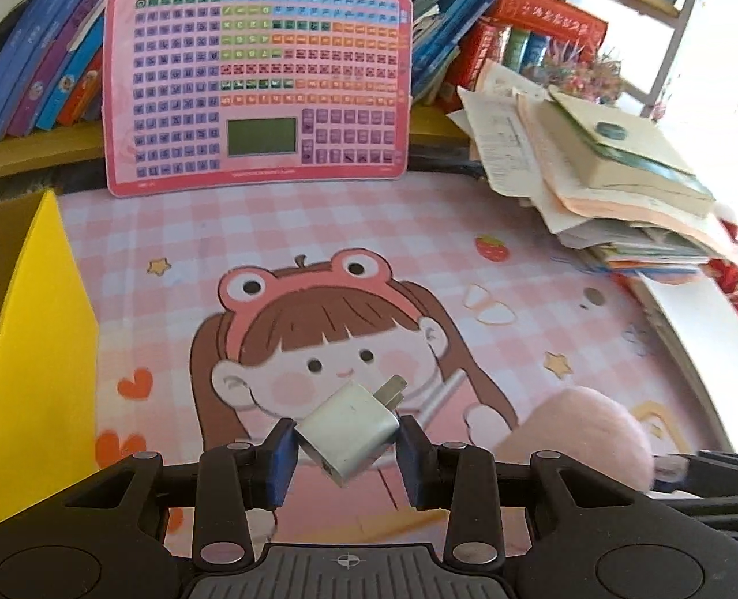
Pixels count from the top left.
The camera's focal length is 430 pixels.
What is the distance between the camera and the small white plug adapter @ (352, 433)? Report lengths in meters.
The camera is 0.131 m from the small white plug adapter @ (352, 433).
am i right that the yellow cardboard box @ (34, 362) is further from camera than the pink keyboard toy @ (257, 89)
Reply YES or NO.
NO
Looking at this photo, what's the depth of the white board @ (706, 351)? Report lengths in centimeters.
Estimated at 35.6 cm.
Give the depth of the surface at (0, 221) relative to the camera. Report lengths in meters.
Maybe 0.174 m.
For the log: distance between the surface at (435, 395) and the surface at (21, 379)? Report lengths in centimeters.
They're about 24.4 cm apart.
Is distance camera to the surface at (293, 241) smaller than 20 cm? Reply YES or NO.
NO
